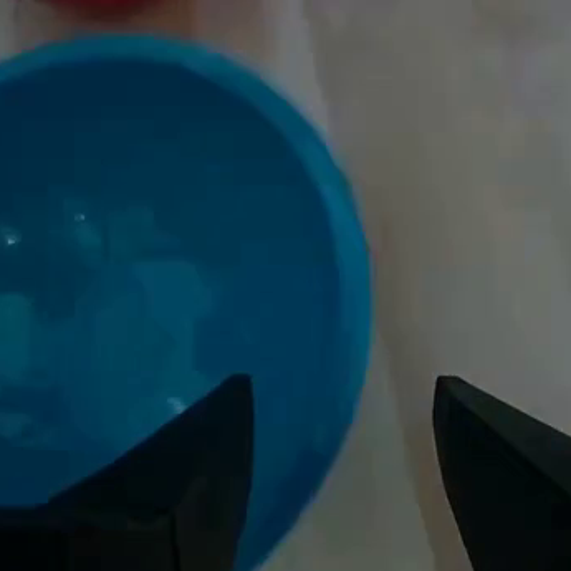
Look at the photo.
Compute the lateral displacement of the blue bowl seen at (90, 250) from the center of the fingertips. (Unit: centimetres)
Roughly 7.9 cm to the left.

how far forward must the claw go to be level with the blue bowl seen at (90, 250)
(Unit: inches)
The blue bowl seen at (90, 250): 3.2 in.

